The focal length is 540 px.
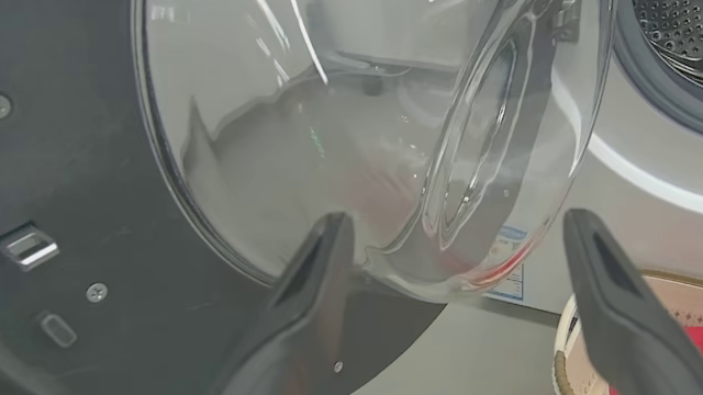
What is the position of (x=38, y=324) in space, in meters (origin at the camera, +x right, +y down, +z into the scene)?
(-0.091, 0.037, 0.178)

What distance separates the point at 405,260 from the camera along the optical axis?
0.232 meters

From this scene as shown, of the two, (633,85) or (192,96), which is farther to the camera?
(633,85)

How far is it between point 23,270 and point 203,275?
64mm

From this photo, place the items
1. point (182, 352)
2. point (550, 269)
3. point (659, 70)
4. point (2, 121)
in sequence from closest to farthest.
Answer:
point (2, 121) → point (182, 352) → point (659, 70) → point (550, 269)

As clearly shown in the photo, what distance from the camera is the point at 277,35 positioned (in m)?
0.196

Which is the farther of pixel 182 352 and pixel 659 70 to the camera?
pixel 659 70

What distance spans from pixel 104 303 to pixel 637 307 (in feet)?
0.562

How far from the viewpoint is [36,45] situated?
0.160m

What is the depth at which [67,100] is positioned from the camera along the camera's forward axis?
0.556ft

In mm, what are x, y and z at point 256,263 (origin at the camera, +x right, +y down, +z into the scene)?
(-38, 28, 237)

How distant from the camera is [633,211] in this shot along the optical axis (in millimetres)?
503

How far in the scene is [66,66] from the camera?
167 mm

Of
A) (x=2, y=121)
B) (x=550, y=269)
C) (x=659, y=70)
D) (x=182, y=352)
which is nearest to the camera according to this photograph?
(x=2, y=121)

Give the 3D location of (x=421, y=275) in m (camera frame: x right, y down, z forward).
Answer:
(0.031, 0.034, 0.234)

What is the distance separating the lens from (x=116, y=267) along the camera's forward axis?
194 millimetres

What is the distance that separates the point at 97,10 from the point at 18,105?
0.113 ft

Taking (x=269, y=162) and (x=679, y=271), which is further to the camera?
(x=679, y=271)

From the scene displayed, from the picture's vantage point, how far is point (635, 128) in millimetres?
476

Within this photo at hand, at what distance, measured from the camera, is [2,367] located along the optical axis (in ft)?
0.577

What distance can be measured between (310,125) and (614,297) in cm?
15.2

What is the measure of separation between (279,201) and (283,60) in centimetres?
5.5

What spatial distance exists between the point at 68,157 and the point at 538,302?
1.894 ft
